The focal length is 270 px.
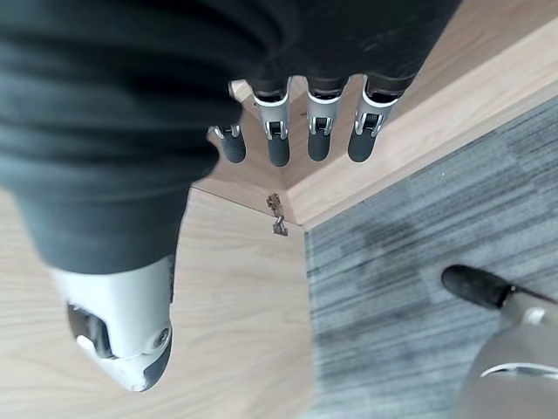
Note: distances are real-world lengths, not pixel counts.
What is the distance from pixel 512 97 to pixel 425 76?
0.540 ft

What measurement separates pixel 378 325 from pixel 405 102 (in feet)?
1.648

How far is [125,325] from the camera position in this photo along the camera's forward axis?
0.061m

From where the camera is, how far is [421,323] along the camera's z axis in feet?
1.911

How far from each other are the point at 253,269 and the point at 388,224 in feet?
1.148

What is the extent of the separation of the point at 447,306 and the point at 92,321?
2.182 feet

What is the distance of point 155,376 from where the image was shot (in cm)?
8.7

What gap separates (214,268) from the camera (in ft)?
1.476

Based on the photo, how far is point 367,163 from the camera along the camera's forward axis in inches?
25.27

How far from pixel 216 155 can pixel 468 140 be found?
0.676m

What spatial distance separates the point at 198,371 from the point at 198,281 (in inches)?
4.91

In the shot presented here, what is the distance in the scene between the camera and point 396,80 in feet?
0.326

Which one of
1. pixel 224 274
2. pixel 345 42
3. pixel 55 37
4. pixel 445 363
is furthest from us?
pixel 445 363

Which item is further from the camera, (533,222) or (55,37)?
(533,222)

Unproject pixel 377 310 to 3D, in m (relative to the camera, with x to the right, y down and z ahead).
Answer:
(0.258, 0.203, 0.636)

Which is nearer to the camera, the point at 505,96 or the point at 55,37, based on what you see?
the point at 55,37

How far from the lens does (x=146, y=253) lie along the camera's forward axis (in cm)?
5.6

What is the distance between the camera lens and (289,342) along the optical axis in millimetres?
591

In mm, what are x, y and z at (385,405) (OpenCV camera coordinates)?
(258, 396, 594)

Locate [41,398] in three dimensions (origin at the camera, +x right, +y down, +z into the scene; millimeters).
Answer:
(-205, 161, 247)

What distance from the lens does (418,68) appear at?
0.088 metres

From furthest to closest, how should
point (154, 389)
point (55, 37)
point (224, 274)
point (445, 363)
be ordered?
point (445, 363)
point (224, 274)
point (154, 389)
point (55, 37)

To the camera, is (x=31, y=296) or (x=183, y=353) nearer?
(x=31, y=296)
